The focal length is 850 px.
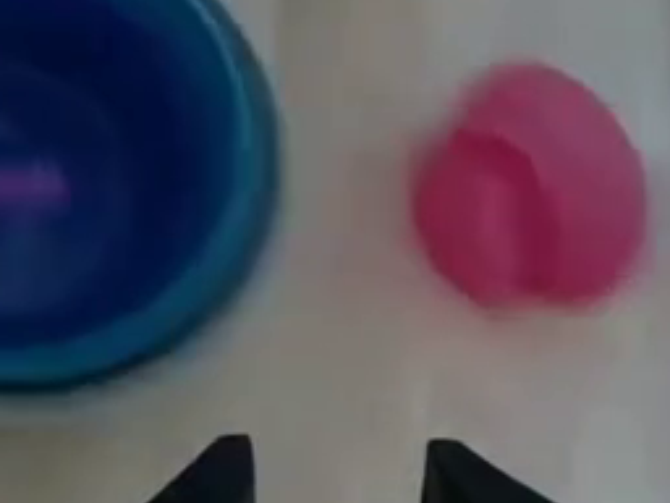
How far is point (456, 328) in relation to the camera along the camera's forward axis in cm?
41.5

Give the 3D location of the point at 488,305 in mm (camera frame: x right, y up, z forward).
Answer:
(74, -27, 428)

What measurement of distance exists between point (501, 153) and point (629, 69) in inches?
5.28

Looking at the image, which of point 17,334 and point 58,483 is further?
point 58,483

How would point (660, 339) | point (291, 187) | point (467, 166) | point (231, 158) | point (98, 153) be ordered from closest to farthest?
point (231, 158)
point (98, 153)
point (291, 187)
point (467, 166)
point (660, 339)

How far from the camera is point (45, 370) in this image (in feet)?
0.729

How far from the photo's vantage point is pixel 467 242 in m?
0.415

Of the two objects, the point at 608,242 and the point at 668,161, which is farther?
the point at 668,161

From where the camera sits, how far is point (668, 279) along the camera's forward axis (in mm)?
499

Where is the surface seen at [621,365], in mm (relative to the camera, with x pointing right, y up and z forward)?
(149, -61, 462)

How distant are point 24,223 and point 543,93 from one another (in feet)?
0.851

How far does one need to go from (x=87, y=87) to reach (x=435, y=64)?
0.707 feet

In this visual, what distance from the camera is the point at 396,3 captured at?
1.490 feet

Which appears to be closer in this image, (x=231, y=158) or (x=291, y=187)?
(x=231, y=158)

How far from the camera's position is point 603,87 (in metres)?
0.516

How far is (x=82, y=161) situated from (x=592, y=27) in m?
0.346

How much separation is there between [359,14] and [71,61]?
18.7 cm

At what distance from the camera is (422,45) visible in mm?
455

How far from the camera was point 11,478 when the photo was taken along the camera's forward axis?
29.4 cm

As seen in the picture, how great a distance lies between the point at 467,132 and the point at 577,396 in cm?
14.4

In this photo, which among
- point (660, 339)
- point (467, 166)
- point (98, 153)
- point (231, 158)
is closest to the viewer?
point (231, 158)

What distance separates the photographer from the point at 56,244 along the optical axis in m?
0.284

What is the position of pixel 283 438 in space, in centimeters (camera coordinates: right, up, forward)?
(-2.2, -7.9, 35.3)
